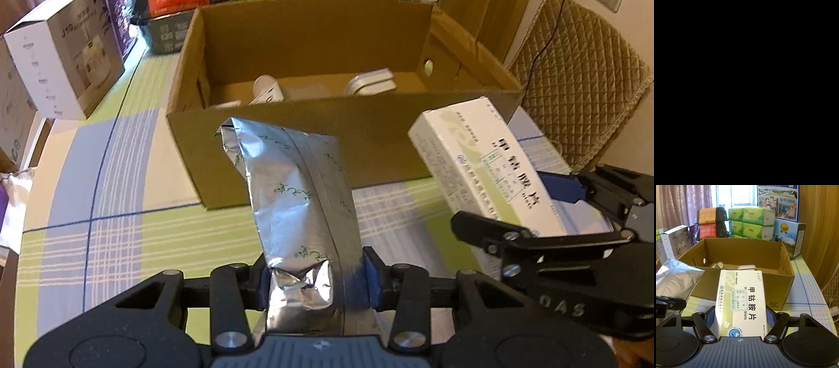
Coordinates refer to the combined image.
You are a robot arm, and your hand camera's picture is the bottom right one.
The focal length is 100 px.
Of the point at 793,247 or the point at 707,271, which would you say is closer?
the point at 707,271

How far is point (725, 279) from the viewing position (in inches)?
5.81

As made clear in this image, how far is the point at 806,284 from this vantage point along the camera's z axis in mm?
382

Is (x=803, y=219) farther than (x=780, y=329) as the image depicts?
Yes

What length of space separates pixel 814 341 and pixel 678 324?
3.65 inches

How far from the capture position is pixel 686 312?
10.63 inches

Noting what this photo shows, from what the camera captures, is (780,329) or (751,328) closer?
(780,329)

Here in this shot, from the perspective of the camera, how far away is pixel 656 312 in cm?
7.4

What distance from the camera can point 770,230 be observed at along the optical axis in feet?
1.540

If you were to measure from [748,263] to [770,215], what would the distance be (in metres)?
0.251

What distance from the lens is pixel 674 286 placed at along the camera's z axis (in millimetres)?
139

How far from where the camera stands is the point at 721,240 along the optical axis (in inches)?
15.85

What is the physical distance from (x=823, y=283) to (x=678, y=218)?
2087mm

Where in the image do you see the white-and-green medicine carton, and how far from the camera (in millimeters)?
(742,303), 127 millimeters

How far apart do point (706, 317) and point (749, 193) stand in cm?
198.8

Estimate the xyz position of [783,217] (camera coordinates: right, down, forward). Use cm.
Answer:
(19.3, -30.7, 46.1)

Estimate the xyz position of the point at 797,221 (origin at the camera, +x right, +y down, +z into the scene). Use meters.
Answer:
(0.257, -0.279, 0.444)

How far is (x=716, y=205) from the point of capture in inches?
49.75
